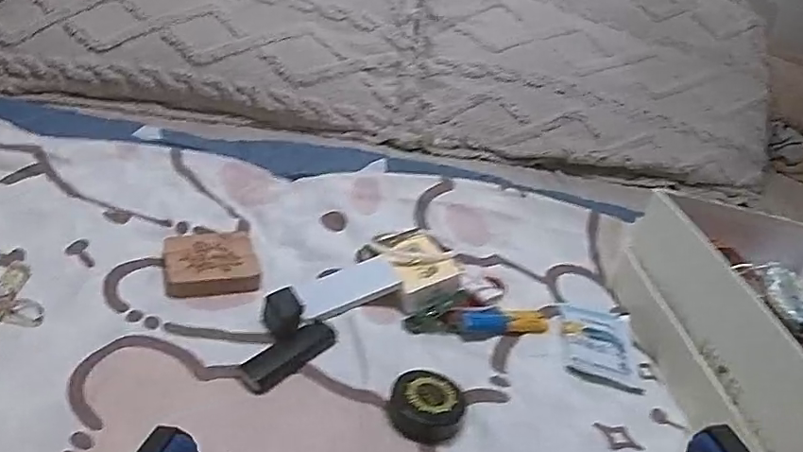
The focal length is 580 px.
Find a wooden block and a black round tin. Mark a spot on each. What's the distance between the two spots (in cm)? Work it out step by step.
Wooden block: at (213, 263), depth ≈ 42.7 cm
Black round tin: at (430, 402), depth ≈ 35.4 cm
Difference in the image plane ≈ 19.0 cm
Depth difference = 42.7 − 35.4 = 7.3 cm
Total distance = √(difference in the image plane² + depth difference²) = √(19.0² + 7.3²) = 20.4 cm
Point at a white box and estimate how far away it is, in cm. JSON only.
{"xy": [716, 335], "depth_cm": 41.1}
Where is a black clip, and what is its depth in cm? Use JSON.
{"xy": [289, 353], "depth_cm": 37.9}
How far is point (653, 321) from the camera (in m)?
0.492
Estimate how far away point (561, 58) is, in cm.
83.3
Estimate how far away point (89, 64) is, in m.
0.606
